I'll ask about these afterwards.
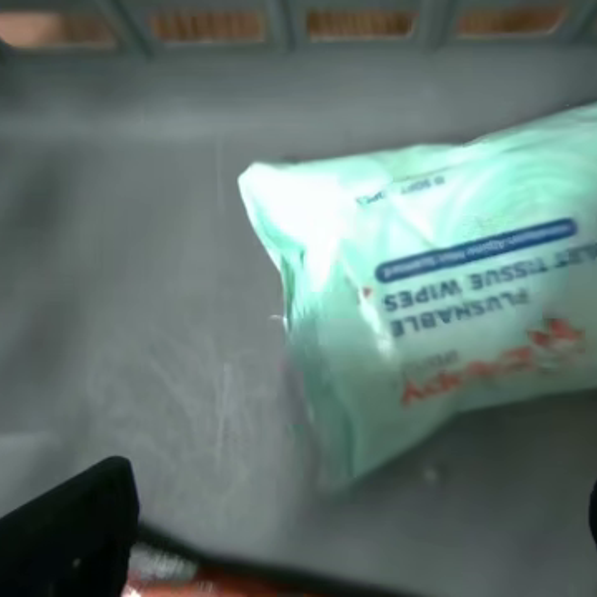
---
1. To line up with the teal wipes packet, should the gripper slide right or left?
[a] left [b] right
[b]
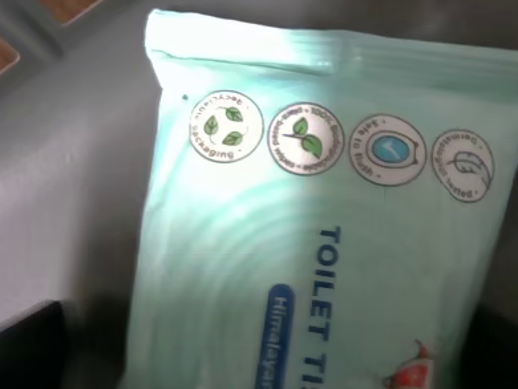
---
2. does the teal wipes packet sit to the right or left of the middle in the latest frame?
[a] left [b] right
[b]
